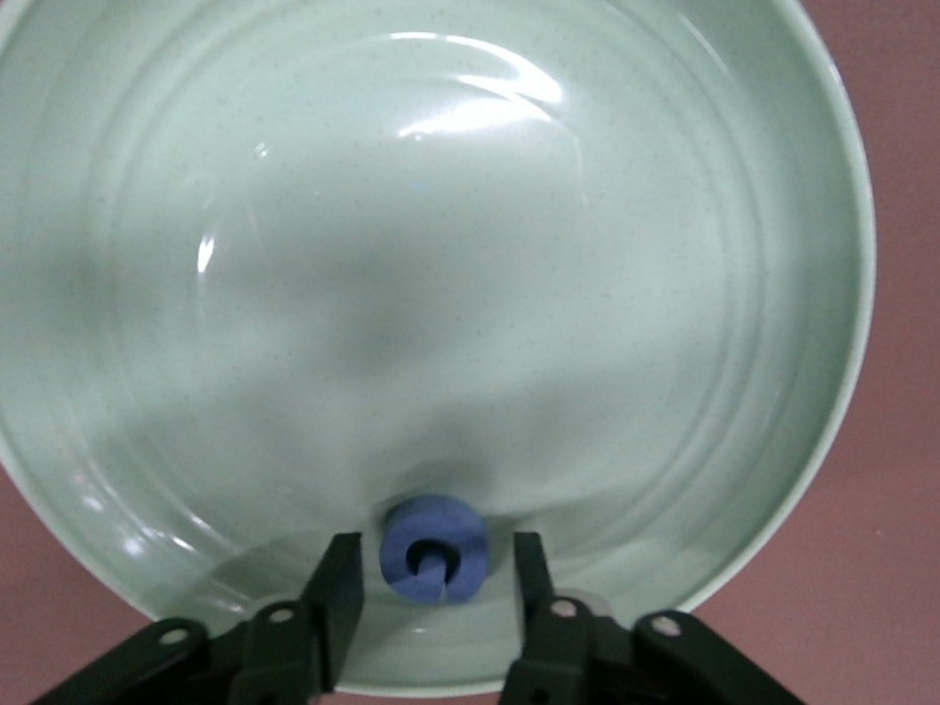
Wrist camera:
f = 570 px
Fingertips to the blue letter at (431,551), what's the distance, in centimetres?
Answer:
0.6 centimetres
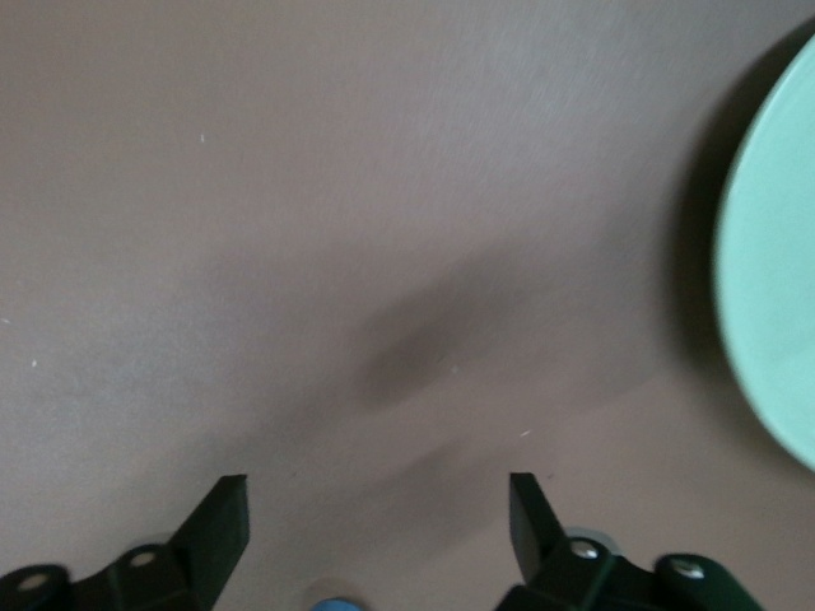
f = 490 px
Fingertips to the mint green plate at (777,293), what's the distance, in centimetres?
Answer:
16.8 centimetres
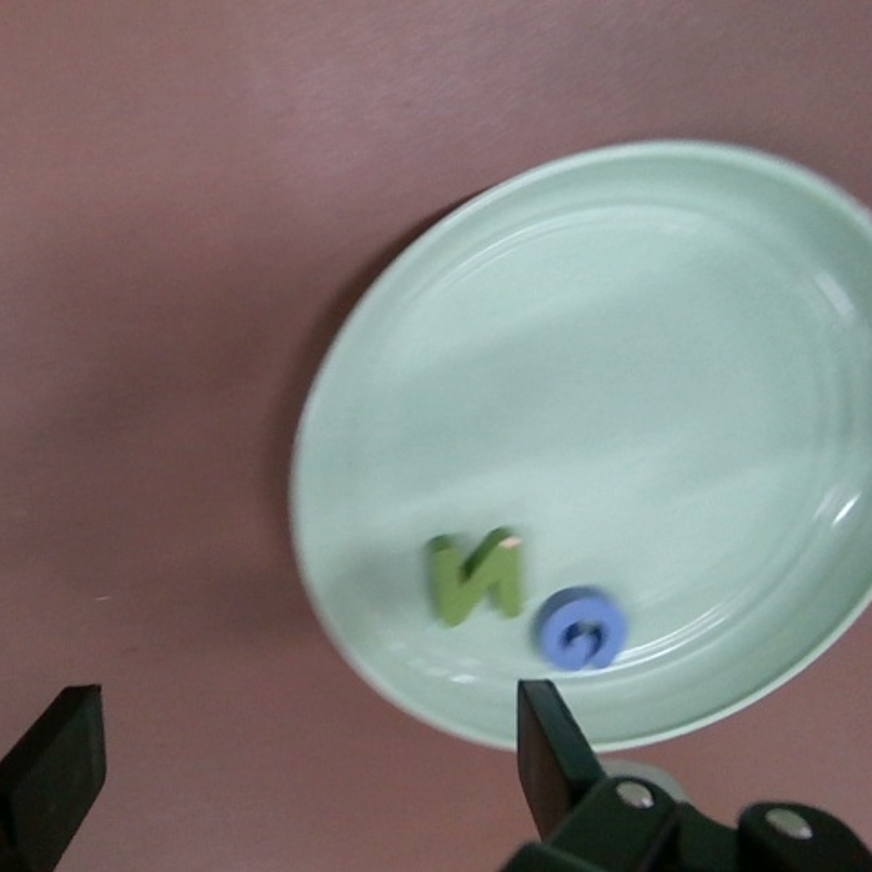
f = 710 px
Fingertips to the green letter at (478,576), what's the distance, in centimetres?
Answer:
9.2 centimetres
